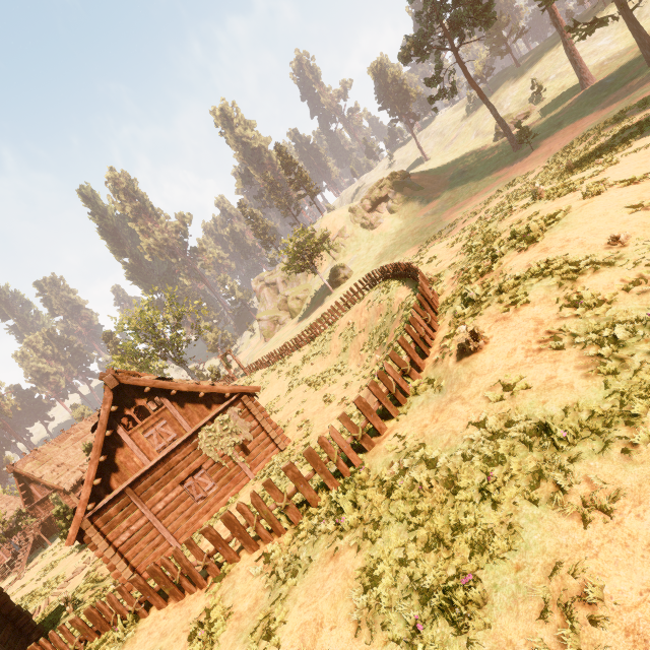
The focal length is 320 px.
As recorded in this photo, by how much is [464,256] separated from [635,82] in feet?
115

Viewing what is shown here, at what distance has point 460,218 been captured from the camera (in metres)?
33.1

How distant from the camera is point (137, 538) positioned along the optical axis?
535 inches

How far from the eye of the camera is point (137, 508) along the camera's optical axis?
13750 mm

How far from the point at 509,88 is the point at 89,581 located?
89.1 m

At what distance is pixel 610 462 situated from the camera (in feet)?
14.6

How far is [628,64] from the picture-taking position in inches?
1451

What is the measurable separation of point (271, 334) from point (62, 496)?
3729cm

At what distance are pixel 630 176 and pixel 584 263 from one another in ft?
21.9

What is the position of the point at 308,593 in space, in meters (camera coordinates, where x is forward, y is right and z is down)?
(5.68, -0.29, 4.69)

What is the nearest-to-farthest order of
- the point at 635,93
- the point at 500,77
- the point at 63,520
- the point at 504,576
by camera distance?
1. the point at 504,576
2. the point at 63,520
3. the point at 635,93
4. the point at 500,77

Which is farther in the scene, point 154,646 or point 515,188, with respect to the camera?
point 515,188

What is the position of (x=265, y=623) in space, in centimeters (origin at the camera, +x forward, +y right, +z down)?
(576, -105, 528)

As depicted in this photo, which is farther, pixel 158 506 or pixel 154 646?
pixel 158 506

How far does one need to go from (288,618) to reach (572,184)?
17.0 metres

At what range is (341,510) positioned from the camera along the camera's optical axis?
685 centimetres

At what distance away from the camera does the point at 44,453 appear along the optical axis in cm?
3238

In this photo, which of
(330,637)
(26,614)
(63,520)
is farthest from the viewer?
(63,520)

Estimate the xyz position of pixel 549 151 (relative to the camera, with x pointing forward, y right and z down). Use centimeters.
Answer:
(3170, 2194, -1689)

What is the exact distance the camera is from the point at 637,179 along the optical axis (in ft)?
35.2

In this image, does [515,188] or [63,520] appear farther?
[515,188]

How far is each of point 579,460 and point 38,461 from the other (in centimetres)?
4260

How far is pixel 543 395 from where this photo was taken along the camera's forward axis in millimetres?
5977
